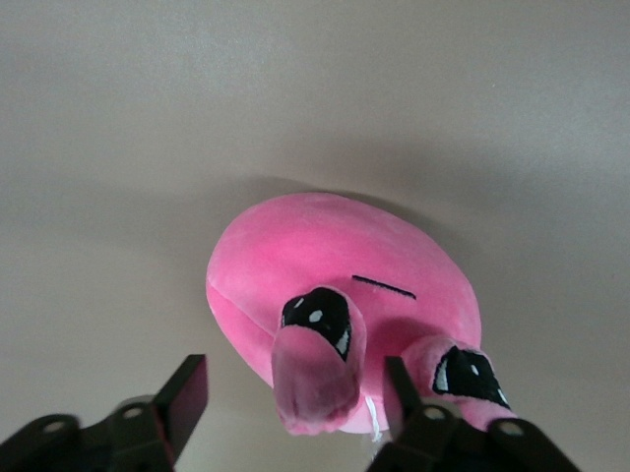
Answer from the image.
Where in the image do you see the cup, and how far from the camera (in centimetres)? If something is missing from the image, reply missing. missing
